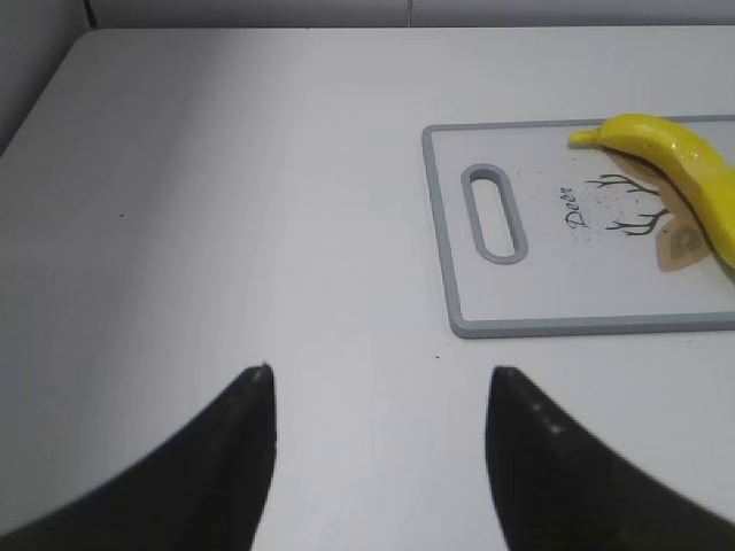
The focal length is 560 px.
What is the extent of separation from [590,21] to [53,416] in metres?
0.675

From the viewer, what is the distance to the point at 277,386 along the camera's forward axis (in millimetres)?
370

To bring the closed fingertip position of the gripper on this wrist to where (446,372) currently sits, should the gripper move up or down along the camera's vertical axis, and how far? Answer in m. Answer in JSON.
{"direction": "down", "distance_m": 0.043}

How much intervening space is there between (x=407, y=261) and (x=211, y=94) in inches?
11.48

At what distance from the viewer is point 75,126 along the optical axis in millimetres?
547

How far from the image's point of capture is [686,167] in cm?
45.3

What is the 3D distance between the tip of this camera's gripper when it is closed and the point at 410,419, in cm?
24.6

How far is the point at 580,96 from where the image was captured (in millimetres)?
566

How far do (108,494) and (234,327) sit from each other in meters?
0.333

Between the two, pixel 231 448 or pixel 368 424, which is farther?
pixel 368 424

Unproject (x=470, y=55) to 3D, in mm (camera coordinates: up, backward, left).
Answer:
(222, -618, -109)

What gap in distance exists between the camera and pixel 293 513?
32.0 centimetres

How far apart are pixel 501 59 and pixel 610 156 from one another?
18.2cm

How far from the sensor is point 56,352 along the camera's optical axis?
15.26 inches

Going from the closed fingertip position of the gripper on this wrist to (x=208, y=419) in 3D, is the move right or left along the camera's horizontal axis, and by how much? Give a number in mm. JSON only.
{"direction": "left", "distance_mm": 29}

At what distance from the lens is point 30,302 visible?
0.415 meters

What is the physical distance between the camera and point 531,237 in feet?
1.454

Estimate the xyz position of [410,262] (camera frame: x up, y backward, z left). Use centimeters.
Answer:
(-0.3, -43.6, -3.1)

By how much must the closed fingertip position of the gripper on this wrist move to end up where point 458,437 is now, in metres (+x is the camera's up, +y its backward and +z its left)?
(-0.078, -0.227, -0.052)

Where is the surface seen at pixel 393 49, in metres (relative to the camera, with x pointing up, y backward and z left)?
(0.232, -0.628, -0.025)

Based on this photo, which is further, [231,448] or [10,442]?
[10,442]

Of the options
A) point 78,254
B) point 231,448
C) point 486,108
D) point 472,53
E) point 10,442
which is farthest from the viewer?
point 472,53

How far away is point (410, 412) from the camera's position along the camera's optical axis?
1.174 ft

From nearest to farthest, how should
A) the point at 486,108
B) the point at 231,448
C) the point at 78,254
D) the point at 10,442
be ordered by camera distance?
the point at 231,448
the point at 10,442
the point at 78,254
the point at 486,108

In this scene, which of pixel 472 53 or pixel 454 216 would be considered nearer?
pixel 454 216

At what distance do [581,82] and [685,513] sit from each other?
0.584m

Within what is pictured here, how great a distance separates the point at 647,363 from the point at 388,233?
206 millimetres
